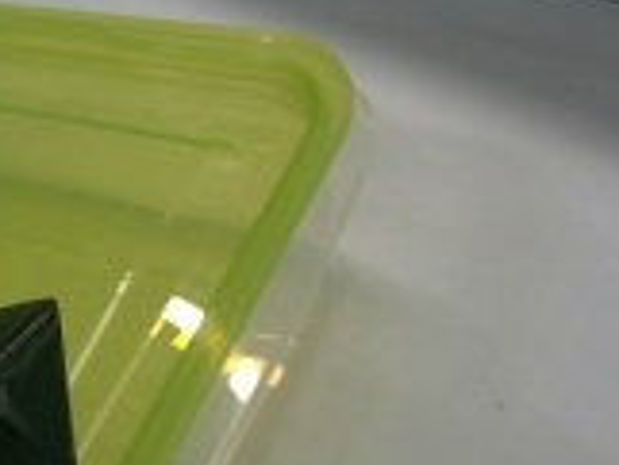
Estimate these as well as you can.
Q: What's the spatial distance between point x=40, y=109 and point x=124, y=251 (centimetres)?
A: 5.0 cm
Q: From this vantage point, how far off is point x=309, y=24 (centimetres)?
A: 24.1 cm
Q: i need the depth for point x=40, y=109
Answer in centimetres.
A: 22.3 cm
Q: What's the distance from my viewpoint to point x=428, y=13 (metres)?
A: 0.230 m
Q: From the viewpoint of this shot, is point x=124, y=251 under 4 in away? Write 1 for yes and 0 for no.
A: 0
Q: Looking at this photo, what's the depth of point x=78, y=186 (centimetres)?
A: 21.6 cm
